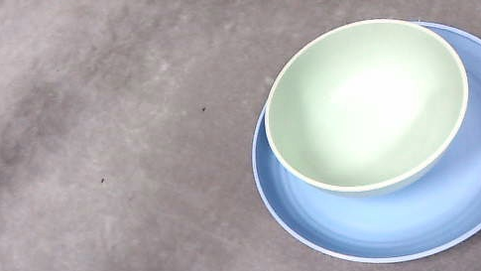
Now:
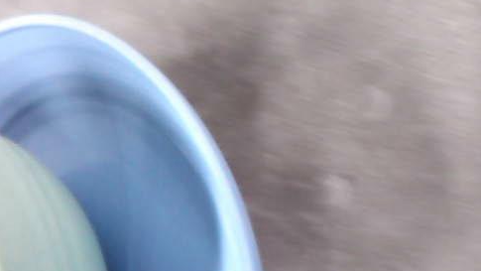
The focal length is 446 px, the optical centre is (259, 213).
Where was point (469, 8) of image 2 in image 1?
out of view
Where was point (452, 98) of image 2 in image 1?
out of view
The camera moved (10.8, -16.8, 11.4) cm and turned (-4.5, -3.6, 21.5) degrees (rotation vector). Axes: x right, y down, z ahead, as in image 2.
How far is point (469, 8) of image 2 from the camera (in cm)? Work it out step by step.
In image 1: out of view, so can't triangulate
Depth by eye ≈ 19.2 cm
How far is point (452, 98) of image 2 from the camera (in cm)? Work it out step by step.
In image 1: out of view, so can't triangulate
Depth by eye ≈ 19.0 cm
